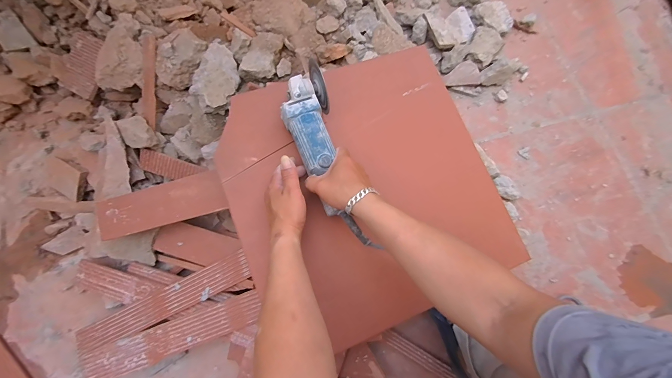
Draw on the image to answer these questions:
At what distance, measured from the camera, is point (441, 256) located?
35.0cm

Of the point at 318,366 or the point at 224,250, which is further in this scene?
the point at 224,250

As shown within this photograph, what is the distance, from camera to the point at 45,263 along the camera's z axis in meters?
0.656

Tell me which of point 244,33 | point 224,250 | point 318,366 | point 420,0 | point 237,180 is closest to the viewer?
point 318,366

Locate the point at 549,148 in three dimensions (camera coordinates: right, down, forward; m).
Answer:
(0.595, -0.113, 0.809)

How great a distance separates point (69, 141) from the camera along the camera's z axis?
71.0cm

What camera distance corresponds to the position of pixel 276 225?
418 millimetres

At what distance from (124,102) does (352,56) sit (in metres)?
0.580

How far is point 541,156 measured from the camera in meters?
0.794

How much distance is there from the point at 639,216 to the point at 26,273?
60.08 inches

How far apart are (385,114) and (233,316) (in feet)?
1.601

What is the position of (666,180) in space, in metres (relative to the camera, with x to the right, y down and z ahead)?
(0.888, -0.022, 0.781)

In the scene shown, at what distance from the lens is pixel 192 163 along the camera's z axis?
2.055 ft

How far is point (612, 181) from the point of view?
0.818m

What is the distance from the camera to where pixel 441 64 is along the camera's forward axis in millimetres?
820

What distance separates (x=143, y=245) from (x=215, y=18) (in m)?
0.553

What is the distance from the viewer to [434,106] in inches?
24.09

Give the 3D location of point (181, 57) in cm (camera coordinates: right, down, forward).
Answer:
(-30.4, -25.9, 57.0)

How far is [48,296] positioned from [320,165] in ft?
2.272

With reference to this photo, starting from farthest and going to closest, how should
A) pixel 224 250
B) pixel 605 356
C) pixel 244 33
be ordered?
pixel 244 33, pixel 224 250, pixel 605 356

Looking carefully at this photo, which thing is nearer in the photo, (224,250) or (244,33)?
(224,250)

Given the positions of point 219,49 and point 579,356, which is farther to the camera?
point 219,49

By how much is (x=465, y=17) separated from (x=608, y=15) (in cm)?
52.2
